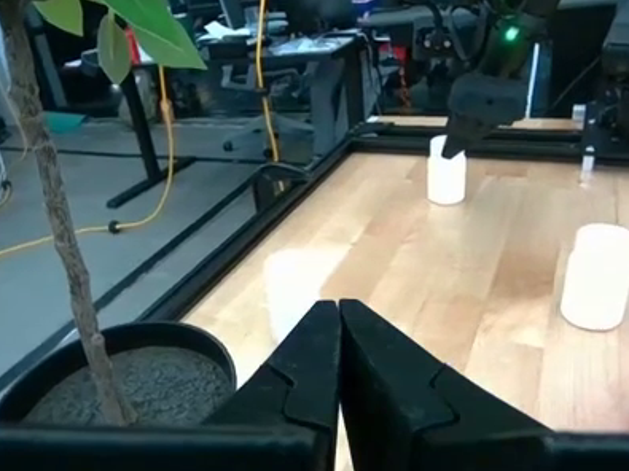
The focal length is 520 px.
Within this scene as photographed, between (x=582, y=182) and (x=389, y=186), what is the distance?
0.210 meters

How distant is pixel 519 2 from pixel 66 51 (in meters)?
3.945

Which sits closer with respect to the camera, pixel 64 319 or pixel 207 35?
pixel 64 319

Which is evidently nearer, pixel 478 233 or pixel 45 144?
pixel 45 144

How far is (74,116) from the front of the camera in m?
3.852

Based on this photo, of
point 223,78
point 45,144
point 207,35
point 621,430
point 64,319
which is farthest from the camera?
point 223,78

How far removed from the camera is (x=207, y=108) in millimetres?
3499

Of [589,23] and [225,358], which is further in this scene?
[589,23]

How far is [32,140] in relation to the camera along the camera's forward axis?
0.173 metres

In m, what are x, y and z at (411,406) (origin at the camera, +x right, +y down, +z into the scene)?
(0.012, 0.021, 0.063)

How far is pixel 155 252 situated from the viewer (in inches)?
83.52

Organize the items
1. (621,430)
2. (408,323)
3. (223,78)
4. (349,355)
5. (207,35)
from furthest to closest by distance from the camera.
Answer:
(223,78) > (207,35) > (408,323) > (621,430) > (349,355)

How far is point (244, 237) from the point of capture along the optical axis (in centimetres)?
53.0

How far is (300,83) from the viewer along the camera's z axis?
2506 millimetres

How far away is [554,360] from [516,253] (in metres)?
0.139

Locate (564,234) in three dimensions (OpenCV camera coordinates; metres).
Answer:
(0.233, -0.001, 0.499)

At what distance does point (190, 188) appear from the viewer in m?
2.663

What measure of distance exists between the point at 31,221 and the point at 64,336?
1.117 meters

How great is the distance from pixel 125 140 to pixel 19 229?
118.4cm

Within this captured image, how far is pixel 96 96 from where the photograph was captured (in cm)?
380.3

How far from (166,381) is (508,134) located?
592mm

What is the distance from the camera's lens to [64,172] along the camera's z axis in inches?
122.72

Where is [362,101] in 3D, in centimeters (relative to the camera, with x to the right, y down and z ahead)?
(20.3, -58.3, 225.3)
